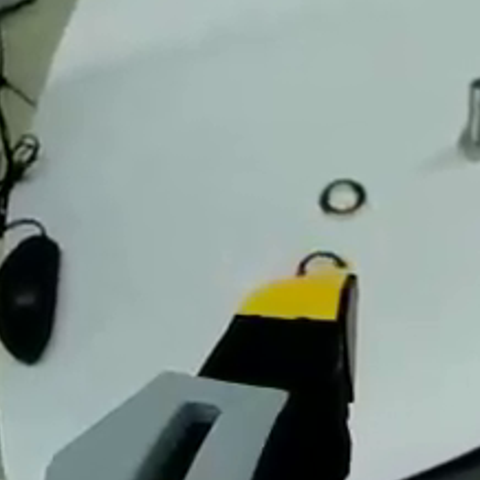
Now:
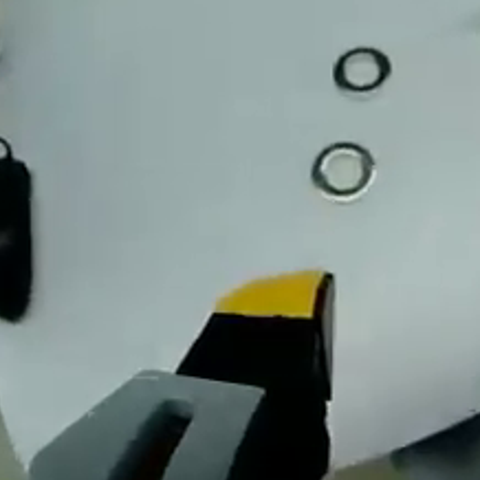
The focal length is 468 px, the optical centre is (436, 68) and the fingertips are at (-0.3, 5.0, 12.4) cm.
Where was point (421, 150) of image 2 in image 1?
[395, 265]
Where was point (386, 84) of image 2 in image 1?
[362, 209]
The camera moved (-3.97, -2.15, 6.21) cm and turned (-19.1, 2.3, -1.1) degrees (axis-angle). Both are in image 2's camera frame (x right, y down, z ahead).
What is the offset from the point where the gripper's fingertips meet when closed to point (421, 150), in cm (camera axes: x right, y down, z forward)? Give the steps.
Match in image 1: (395, 265)
Lens distortion: too large to triangulate
Estimated depth ≈ 26.3 cm
Right of the camera = (x − centre x) × depth ÷ focal length = (421 − 436) × 26.3 ÷ 468 = -0.8 cm
Down from the camera = (y − centre y) × depth ÷ focal length = (150 − 68) × 26.3 ÷ 468 = 4.6 cm
From the fingertips = (right, down, depth) − fingertips = (-0.8, 4.6, 26.3) − (-0.3, 5.0, 12.4) = (-0.5, -0.4, 13.9) cm
Between the fingers? no
